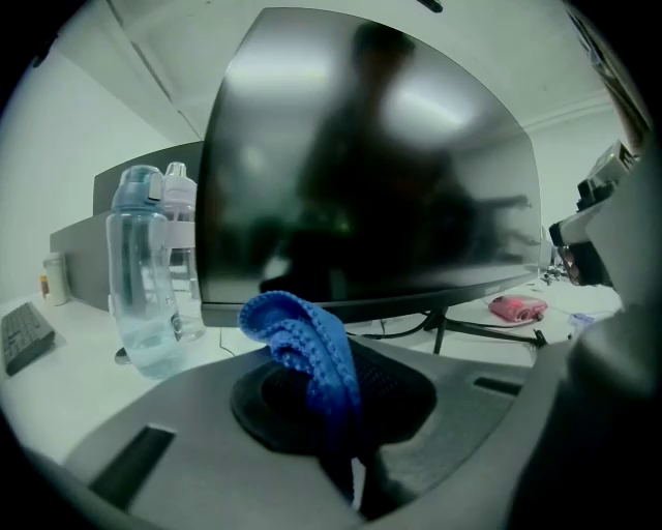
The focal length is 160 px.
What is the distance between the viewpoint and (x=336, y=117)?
0.108 m
